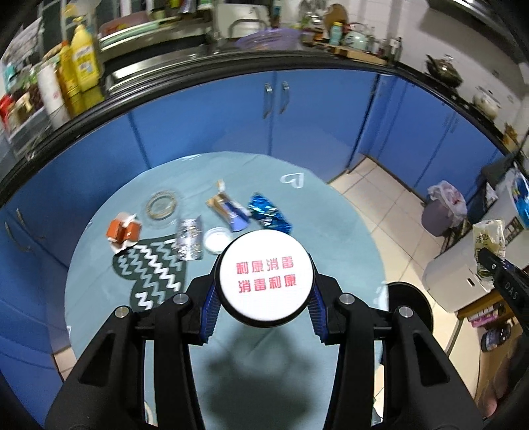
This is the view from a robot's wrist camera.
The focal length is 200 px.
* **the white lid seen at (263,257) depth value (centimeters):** 9.0
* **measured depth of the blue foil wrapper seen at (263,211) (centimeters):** 30.0
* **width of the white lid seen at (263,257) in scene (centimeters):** 4.2
